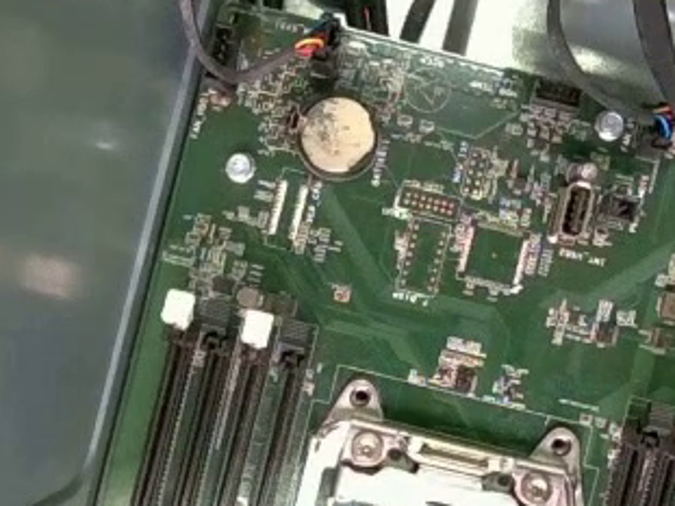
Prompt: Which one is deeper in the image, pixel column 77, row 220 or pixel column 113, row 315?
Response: Pixel column 113, row 315.

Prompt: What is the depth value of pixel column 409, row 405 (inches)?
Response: 9.1 in.

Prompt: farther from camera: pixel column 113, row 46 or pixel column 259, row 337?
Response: Pixel column 259, row 337.

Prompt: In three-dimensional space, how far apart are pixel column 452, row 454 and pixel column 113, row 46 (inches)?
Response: 5.0 in.

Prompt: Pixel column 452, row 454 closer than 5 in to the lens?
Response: No.

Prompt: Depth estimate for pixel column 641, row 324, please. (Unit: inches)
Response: 9.0 in.

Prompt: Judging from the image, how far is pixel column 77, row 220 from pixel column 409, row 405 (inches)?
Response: 3.9 in.

